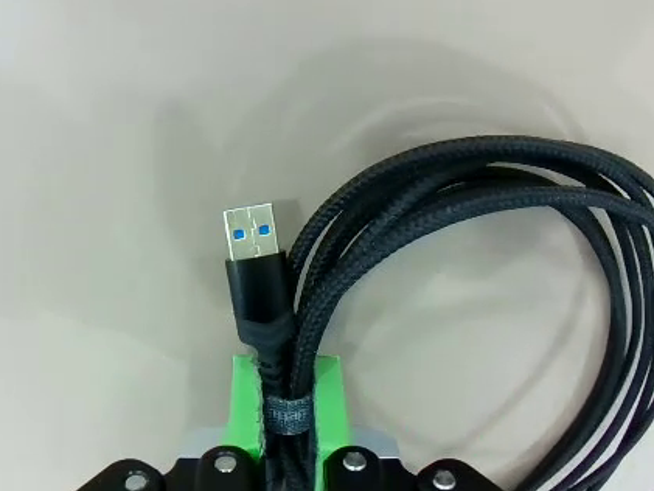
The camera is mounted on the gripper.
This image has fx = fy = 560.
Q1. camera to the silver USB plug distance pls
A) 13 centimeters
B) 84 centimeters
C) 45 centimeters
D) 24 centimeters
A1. A

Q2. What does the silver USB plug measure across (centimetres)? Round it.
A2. 1 centimeter

